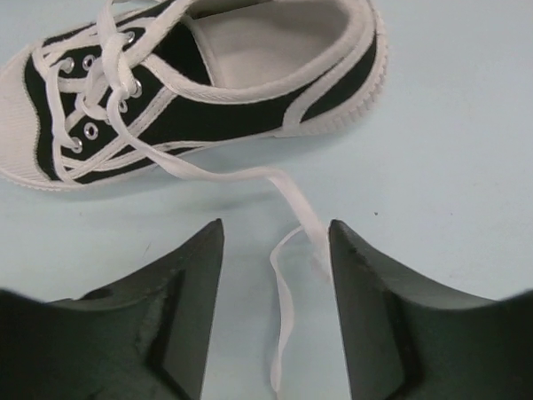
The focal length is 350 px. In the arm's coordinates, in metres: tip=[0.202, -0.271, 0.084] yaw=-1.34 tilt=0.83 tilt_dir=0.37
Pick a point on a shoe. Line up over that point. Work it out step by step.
Shoe: at (239, 58)
Spot straight below the gripper: (294, 210)
Gap right in the picture ≈ -0.025 m
Gap up in the picture ≈ 0.085 m
Picture right, in the arm's axes = (cos(yaw), sin(yaw)) = (cos(-1.34), sin(-1.34)) = (0.229, -0.973)
Picture up, in the arm's axes = (-sin(yaw), cos(yaw)) = (0.973, 0.229)
Move = gap right * picture right + gap up * picture up = -0.025 * (0.229, -0.973) + 0.085 * (0.973, 0.229) = (0.077, 0.044) m
New position = tip + move = (0.202, -0.271) + (0.077, 0.044) = (0.279, -0.227) m
Length of the move = sqrt(0.077^2 + 0.044^2) = 0.089 m
Already lined up (within 0.02 m)? 0.089 >= 0.02, so no
